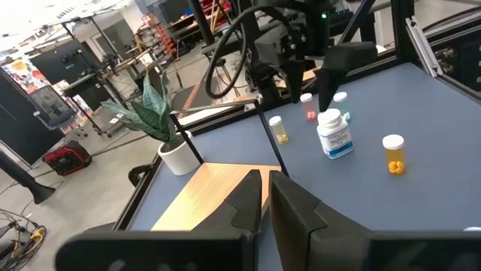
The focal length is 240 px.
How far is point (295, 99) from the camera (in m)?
0.429
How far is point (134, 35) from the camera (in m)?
4.303
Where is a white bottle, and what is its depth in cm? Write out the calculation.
Pixel: (333, 128)
Edges: (320, 137), (348, 128)
Size in the image = sqrt((348 - 320)^2 + (137 - 128)^2) = 29 px
Actual size ≈ 5.0 cm
Distance from the camera = focal length * actual size / size in the image = 240 * 5.0 / 29 = 41.4 cm
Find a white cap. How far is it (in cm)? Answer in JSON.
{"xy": [393, 140], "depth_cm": 34.4}
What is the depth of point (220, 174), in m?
0.484
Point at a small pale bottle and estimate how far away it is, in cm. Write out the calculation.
Pixel: (276, 124)
Edges: (273, 116), (283, 144)
Size in the image = sqrt((283 - 273)^2 + (144 - 116)^2) = 30 px
Actual size ≈ 6.9 cm
Distance from the camera = focal length * actual size / size in the image = 240 * 6.9 / 30 = 55.2 cm
